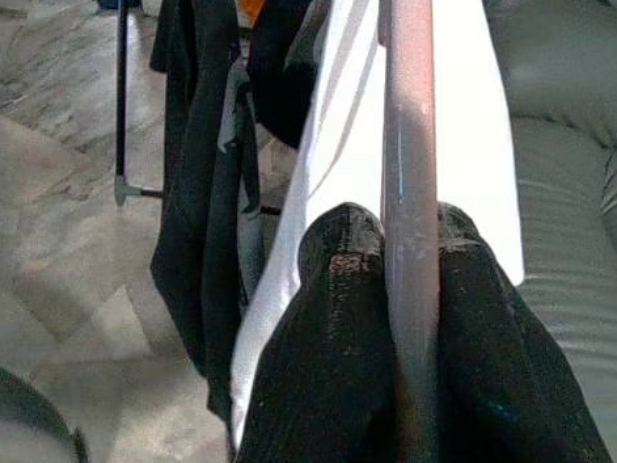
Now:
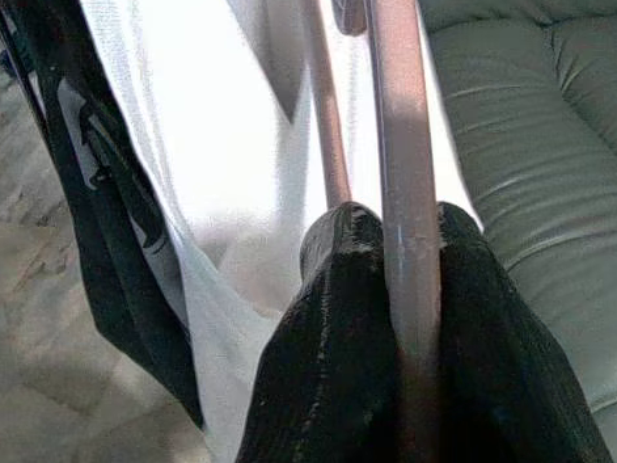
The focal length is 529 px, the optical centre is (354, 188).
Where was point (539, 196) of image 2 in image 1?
[554, 299]
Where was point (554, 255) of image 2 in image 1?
hidden
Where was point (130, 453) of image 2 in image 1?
[85, 391]
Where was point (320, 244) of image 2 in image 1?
on the gripper
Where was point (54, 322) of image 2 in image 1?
[59, 243]
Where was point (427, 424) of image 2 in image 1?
on the gripper
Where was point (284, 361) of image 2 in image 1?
on the gripper
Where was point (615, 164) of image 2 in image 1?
out of view
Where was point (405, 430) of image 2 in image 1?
on the gripper
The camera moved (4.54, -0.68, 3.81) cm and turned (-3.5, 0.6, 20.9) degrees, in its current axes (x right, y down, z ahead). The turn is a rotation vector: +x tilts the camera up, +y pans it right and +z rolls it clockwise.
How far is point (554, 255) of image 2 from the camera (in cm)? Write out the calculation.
Same point in image 1: hidden, so can't triangulate
Estimated depth: about 50.2 cm
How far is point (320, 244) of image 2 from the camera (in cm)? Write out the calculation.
Same point in image 1: it moves with the camera, so can't triangulate
Estimated depth: about 8.1 cm
